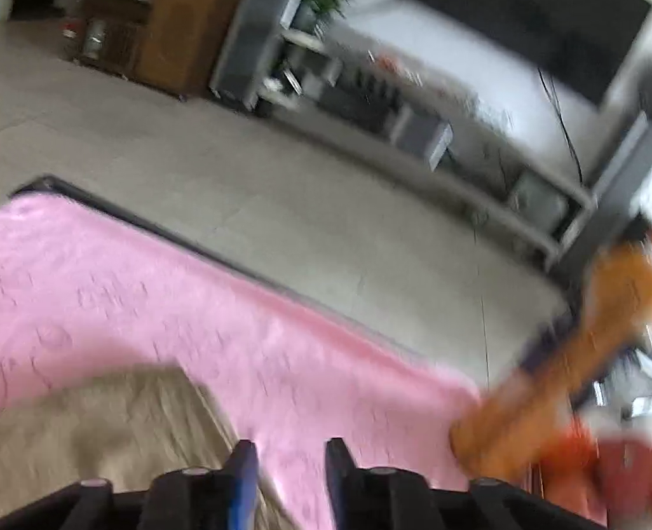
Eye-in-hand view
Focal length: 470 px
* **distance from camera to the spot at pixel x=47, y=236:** 458 millimeters.
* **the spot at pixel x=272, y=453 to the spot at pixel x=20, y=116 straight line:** 1779 millimeters.
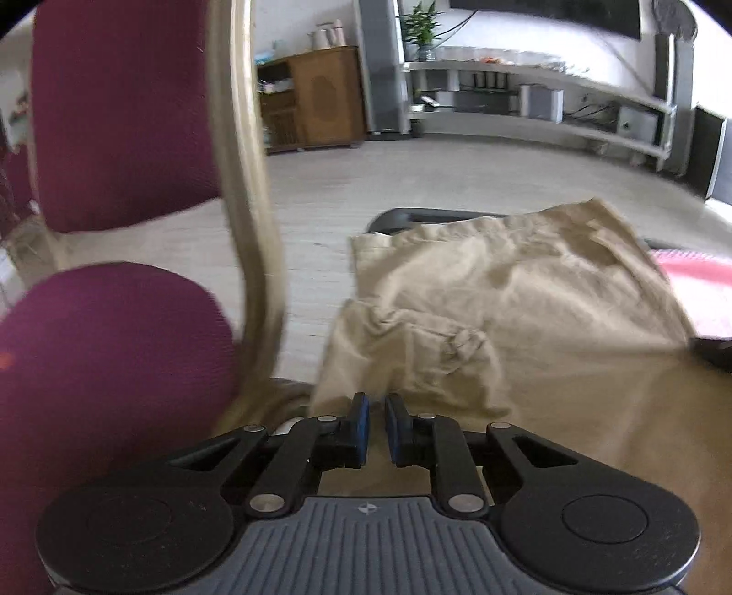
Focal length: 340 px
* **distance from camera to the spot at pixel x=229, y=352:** 188 millimeters.
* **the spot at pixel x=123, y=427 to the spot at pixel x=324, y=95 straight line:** 1920 millimeters.
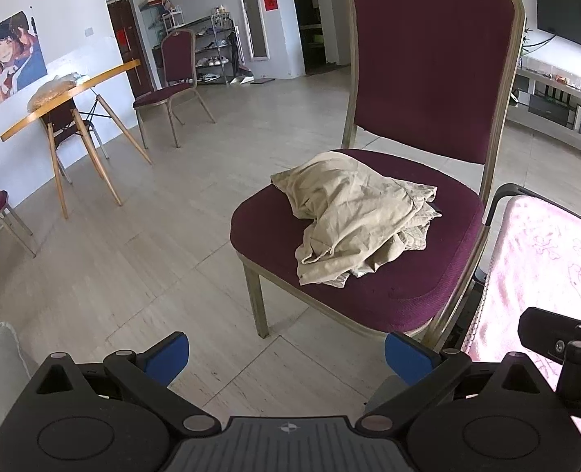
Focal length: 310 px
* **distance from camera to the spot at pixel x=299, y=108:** 2356 millimeters.
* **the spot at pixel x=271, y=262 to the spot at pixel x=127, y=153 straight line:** 2557 millimeters.
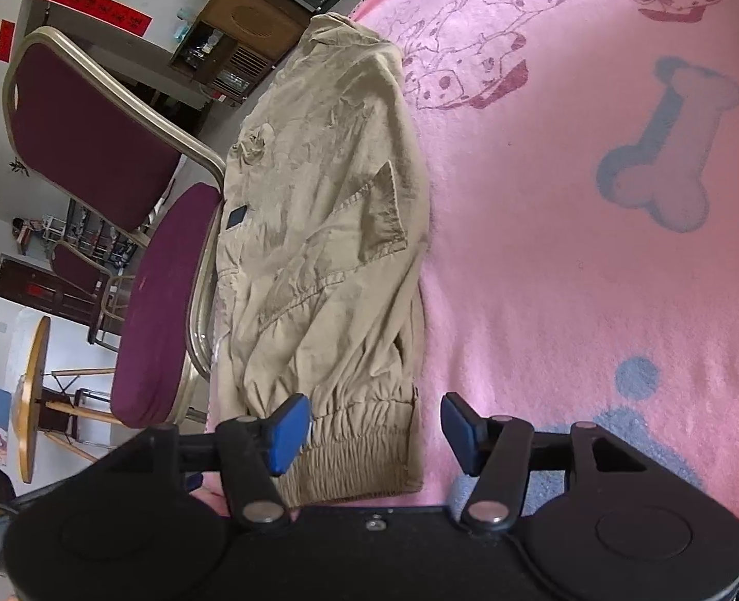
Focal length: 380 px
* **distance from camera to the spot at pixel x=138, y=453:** 70 millimeters.
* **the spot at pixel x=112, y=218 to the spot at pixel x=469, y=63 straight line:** 787 millimeters.
